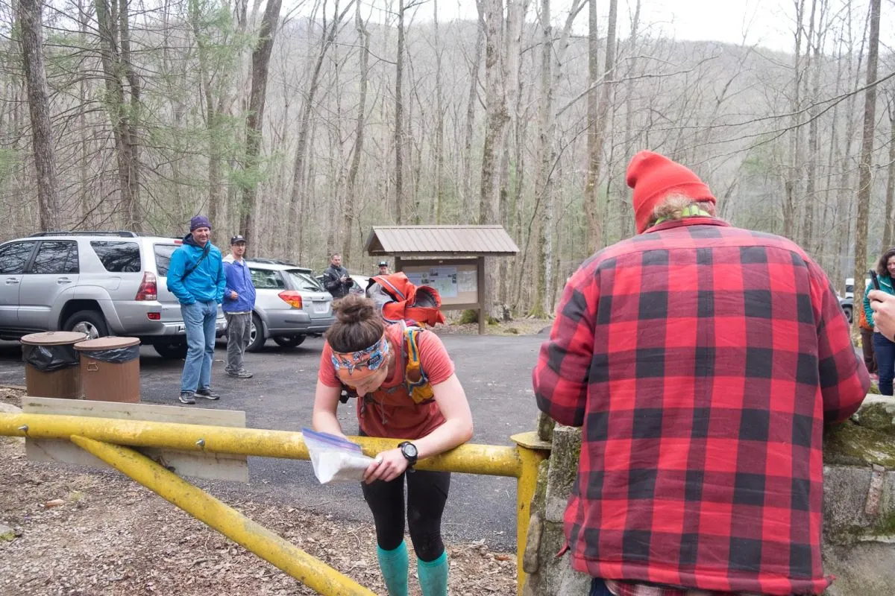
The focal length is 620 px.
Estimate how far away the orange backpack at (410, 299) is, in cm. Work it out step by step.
Opposite edges: (366, 292), (441, 304)
Real size ≈ 30.6 cm
Apparent size = √((441 − 366)² + (304 − 292)²) = 76 px
Distance from the camera = focal length × real size ÷ apparent size = 620 × 30.6 ÷ 76 = 249.6 cm
